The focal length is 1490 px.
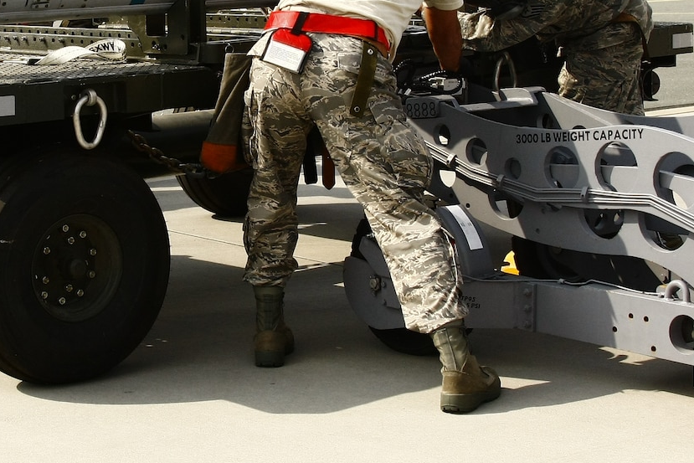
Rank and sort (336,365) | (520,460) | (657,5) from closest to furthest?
(520,460), (336,365), (657,5)

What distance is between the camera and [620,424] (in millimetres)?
4883

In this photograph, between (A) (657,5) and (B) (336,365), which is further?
(A) (657,5)

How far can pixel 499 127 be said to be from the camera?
5.56 metres

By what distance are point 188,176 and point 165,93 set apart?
1051 mm

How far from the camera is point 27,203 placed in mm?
4810

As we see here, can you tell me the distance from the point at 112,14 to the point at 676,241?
2356 millimetres

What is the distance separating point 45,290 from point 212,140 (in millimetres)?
812

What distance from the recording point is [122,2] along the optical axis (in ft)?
20.0

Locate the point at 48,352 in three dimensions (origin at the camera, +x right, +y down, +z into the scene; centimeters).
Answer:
(-99, 41, 494)

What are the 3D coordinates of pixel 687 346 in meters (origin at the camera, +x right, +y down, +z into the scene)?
(1.06, 0.35, 4.93)

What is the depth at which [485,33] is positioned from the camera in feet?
20.2

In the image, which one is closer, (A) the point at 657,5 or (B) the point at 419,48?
(B) the point at 419,48

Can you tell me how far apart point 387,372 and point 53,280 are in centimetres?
125

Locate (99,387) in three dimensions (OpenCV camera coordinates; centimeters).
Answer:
(-85, 54, 512)

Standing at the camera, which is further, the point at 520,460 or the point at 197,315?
the point at 197,315

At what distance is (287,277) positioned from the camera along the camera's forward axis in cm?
538

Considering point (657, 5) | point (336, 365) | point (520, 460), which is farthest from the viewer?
point (657, 5)

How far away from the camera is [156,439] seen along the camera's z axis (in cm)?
459

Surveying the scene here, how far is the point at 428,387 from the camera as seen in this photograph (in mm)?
5246

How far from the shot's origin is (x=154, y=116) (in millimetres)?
6373

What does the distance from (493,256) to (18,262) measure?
1.75m

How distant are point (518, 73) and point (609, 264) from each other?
178 cm
